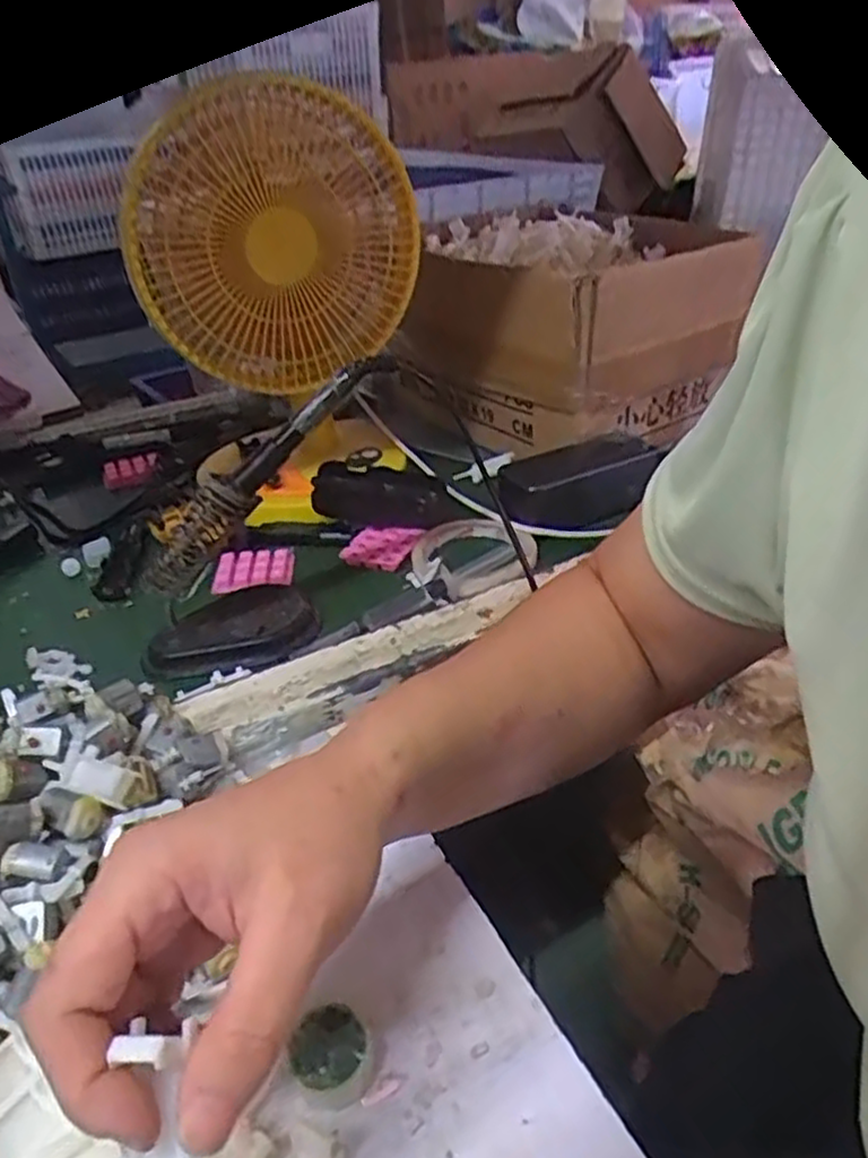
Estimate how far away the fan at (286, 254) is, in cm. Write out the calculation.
Edge pixels: (272, 72), (272, 396)
Physical size ≈ 25.5 cm
Size in the image = 396 − 72 = 324 px
Focal length ≈ 800 px
Depth = focal length × physical size / size in the image = 800 × 25.5 / 324 = 63.0 cm
